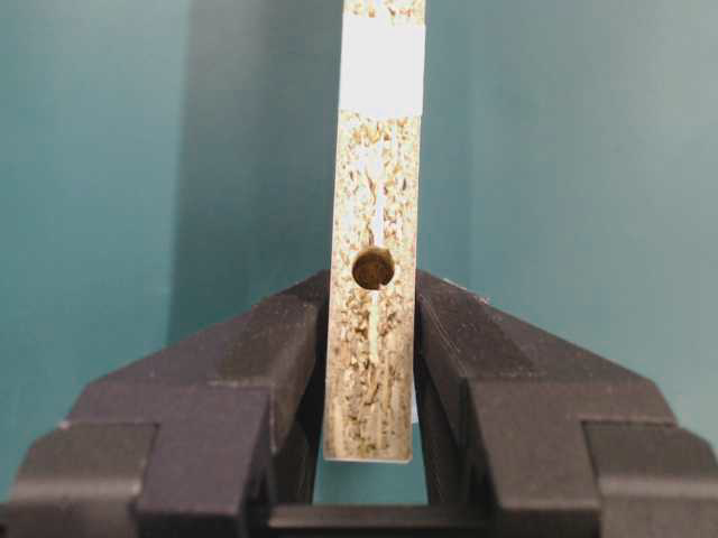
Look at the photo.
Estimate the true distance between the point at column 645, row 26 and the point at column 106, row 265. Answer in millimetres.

148 mm

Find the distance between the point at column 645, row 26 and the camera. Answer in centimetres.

18.2 cm

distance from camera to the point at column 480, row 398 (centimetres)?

8.5 cm

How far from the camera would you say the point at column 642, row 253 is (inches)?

7.0 in

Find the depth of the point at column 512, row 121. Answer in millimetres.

179 mm

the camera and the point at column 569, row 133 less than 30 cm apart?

yes

